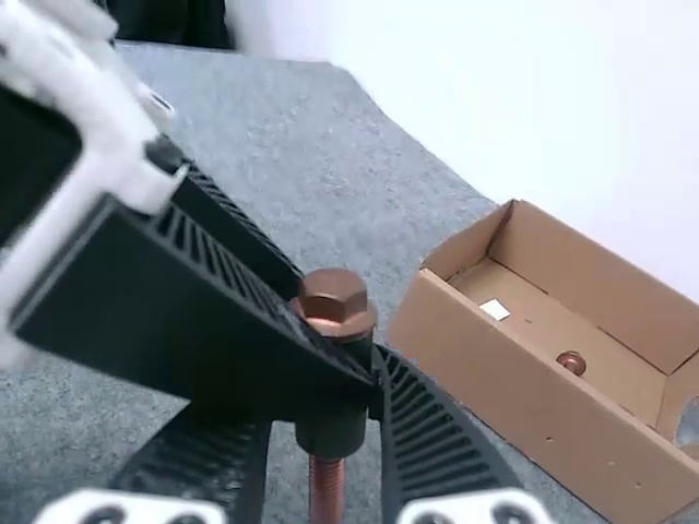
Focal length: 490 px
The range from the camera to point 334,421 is 117 millimeters.
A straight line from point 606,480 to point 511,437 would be 55 millimeters long.
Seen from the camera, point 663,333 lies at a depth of 407 millimeters.
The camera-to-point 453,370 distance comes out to 315 millimeters.
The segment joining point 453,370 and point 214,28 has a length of 832 millimeters.
